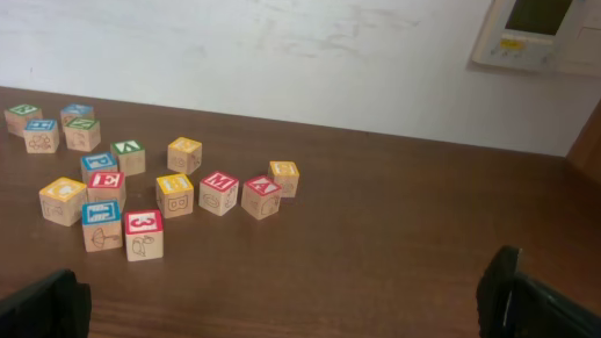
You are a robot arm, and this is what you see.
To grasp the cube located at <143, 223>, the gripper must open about 1.2 in.
